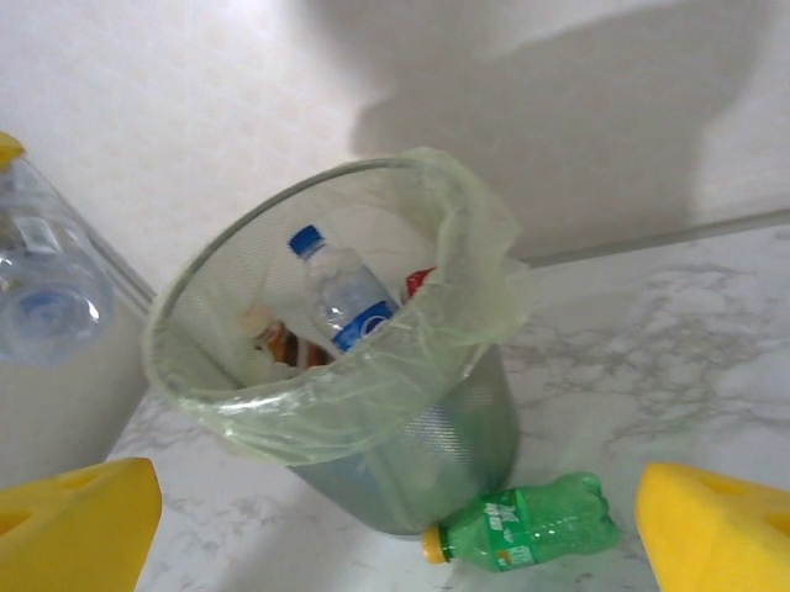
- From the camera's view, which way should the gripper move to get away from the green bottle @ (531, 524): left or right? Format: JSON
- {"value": "left"}
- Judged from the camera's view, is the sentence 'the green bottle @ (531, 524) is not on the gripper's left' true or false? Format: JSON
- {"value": "true"}
